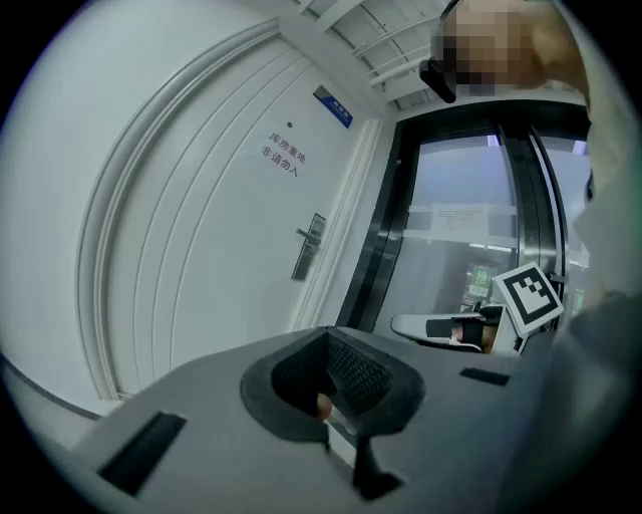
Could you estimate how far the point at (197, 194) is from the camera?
The camera is separated from the point at (197, 194) by 16.0 inches.
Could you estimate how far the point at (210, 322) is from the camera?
The camera is separated from the point at (210, 322) by 18.7 inches.
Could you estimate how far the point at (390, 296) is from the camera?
The camera is separated from the point at (390, 296) by 33.3 inches.
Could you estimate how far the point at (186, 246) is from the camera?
The camera is separated from the point at (186, 246) by 16.1 inches.
